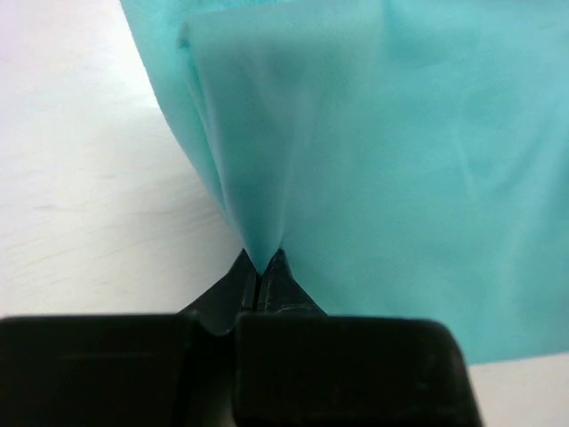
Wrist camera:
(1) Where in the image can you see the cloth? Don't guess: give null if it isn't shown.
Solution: [427, 178]
